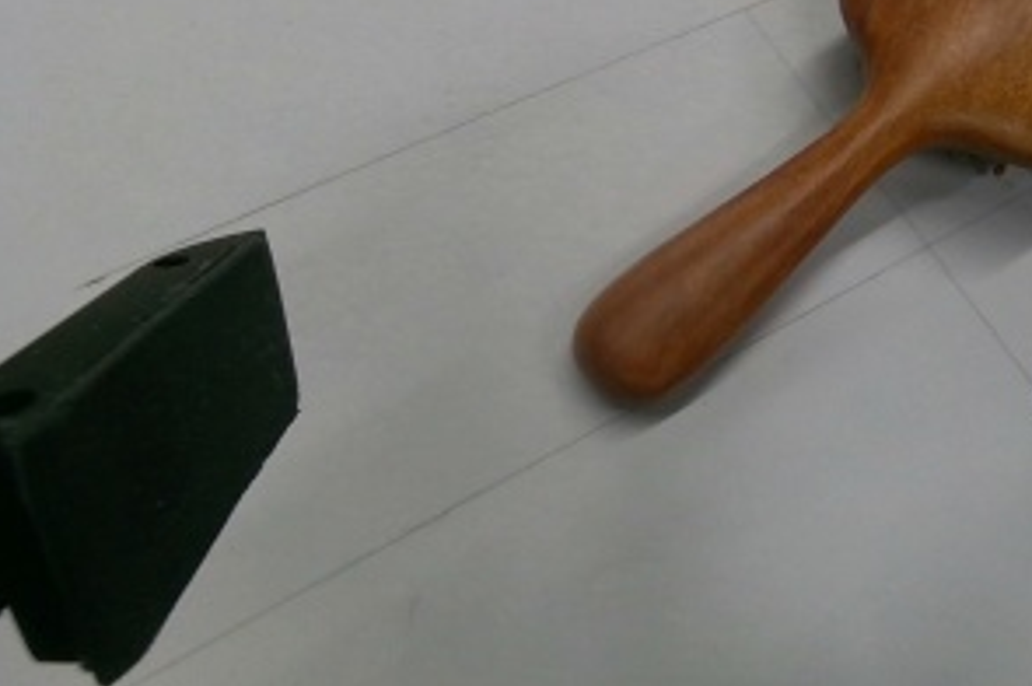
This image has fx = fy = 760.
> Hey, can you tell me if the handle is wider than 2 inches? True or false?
False
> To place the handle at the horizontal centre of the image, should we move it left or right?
Left
